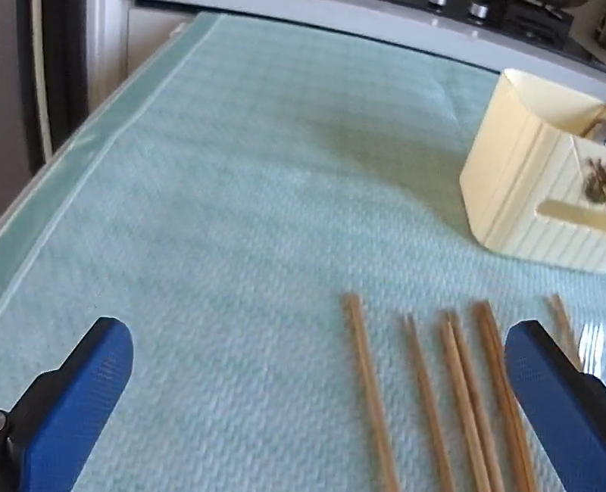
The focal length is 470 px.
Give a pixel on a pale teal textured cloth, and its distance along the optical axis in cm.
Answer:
(244, 184), 38.9 cm

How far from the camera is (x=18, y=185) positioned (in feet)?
3.048

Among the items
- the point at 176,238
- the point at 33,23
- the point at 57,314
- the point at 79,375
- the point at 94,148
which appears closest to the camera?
the point at 79,375

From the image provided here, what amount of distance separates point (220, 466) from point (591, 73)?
35.86 inches

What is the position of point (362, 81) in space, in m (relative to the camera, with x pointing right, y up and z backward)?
(0.080, 0.220, -0.599)

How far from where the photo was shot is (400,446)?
243mm

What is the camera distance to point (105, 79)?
2.534ft

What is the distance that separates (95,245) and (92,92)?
23.06 inches

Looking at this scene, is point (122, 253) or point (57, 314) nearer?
point (57, 314)

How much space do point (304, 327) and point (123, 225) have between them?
15.1cm

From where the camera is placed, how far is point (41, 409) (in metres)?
0.075

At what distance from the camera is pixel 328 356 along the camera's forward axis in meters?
0.281

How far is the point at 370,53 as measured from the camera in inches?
26.84

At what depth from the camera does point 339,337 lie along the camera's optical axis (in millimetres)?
294

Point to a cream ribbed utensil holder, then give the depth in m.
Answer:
(555, 184), 0.324 m

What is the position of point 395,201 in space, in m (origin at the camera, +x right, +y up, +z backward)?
(0.082, 0.039, -0.410)

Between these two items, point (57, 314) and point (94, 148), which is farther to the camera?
point (94, 148)

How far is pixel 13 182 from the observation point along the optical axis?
0.928m

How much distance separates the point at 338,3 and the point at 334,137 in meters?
0.358
